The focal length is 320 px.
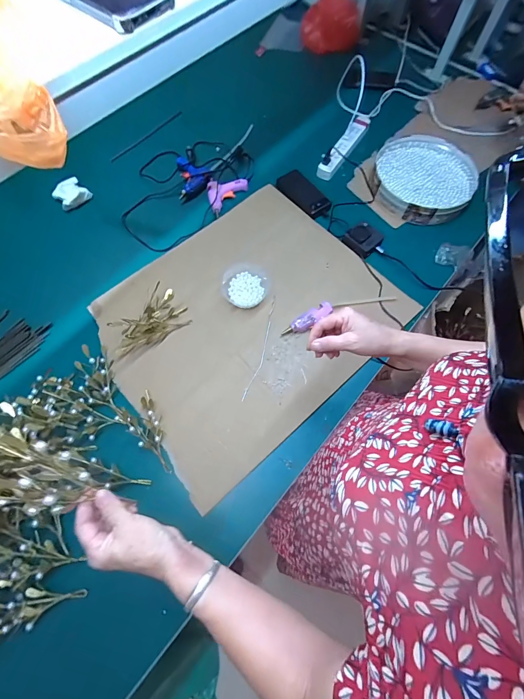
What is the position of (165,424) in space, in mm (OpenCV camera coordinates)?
(-193, 149, 644)

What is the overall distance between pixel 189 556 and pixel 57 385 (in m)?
0.454

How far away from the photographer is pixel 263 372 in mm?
683

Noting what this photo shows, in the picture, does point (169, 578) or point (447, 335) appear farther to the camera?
point (447, 335)

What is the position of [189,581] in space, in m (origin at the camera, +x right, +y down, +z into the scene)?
(-0.078, 0.249, 0.345)

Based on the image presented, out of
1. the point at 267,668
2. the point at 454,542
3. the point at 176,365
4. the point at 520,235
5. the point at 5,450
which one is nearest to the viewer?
the point at 454,542

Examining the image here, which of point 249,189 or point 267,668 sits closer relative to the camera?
point 267,668

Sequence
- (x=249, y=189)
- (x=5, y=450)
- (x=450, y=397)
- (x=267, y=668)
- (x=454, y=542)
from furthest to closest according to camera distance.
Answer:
(x=249, y=189)
(x=5, y=450)
(x=267, y=668)
(x=450, y=397)
(x=454, y=542)

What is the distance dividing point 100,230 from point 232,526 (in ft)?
2.824

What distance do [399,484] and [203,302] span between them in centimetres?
58.2

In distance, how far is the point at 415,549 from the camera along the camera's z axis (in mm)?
209

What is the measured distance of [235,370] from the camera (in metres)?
0.677

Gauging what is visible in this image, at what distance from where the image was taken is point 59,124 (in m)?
0.319

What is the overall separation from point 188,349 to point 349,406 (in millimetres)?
352

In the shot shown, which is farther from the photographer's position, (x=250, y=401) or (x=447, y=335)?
(x=447, y=335)

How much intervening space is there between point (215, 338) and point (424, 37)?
1.462m

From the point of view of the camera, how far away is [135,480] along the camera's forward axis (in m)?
0.599

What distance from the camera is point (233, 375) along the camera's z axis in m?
0.675

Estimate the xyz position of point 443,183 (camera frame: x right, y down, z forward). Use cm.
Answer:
(48.4, -44.5, 86.2)

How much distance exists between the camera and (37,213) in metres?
0.876

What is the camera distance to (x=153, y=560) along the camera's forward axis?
34.4cm

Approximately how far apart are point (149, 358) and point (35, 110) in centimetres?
43.7

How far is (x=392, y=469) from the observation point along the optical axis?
0.264 m
